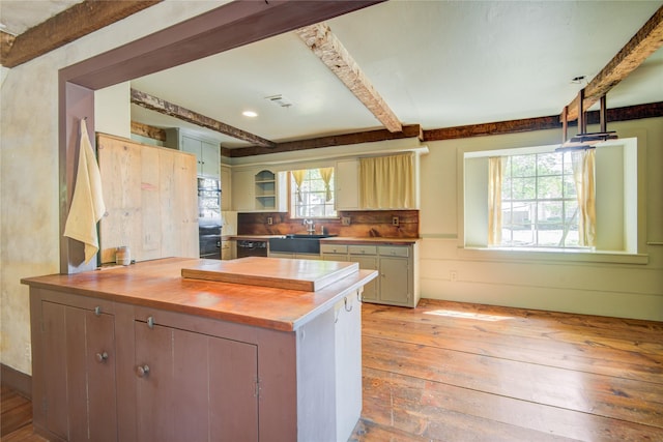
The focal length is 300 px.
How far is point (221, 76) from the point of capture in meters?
2.55

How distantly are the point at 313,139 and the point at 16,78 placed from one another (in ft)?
10.8

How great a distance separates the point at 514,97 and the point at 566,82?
18.0 inches

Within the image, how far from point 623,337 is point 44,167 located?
5137 mm

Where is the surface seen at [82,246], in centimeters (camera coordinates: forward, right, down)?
(186, -156, 16)

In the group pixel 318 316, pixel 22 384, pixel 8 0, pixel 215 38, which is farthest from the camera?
pixel 22 384

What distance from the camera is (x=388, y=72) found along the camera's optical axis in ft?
8.31

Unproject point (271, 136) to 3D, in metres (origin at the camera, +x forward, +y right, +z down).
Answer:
(4.59, -0.92, -1.31)

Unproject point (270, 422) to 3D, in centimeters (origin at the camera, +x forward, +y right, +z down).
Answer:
(103, -21, 70)

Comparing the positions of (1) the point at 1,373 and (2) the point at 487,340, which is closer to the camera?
(1) the point at 1,373

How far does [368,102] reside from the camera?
2.92 meters

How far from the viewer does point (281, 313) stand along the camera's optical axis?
1.02m

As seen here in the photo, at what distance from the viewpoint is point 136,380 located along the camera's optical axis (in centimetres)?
132

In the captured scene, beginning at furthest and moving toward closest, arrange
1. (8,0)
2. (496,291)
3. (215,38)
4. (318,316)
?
(496,291)
(8,0)
(215,38)
(318,316)

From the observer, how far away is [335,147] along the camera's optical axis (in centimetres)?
457

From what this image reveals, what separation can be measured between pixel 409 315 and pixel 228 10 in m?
3.47

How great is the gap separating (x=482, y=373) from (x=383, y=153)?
9.63 feet

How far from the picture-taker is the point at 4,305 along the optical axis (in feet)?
7.10

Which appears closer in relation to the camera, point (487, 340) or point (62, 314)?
point (62, 314)

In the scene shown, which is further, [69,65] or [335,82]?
[335,82]

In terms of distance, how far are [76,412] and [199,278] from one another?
2.97 feet

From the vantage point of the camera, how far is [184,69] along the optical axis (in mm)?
2432

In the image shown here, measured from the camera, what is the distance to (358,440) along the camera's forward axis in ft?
5.48
